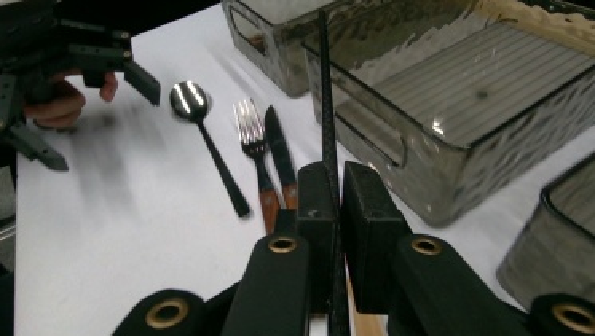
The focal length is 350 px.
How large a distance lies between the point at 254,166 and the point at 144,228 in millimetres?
98

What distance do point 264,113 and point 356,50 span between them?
10.4 centimetres

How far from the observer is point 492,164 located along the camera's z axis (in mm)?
198

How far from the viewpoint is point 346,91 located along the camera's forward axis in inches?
9.17

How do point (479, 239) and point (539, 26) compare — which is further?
point (539, 26)

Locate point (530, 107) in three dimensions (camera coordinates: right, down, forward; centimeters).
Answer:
(12.1, -3.1, 17.7)

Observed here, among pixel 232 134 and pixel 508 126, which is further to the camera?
pixel 232 134

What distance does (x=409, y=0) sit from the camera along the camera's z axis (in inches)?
11.49

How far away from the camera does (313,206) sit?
80mm

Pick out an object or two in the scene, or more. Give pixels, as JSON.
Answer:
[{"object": "black chopstick", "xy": [326, 93]}]

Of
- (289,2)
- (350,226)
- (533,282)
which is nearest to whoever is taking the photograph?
(350,226)

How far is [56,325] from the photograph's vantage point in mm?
226

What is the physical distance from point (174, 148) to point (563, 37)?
1.264ft

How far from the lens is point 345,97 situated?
23.9 centimetres

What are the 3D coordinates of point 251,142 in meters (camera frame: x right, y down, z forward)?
(-0.041, -0.022, 0.305)

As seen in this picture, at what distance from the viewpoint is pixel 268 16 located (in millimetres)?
435

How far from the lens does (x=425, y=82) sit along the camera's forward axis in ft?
1.058

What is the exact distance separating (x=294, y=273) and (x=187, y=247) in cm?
20.6
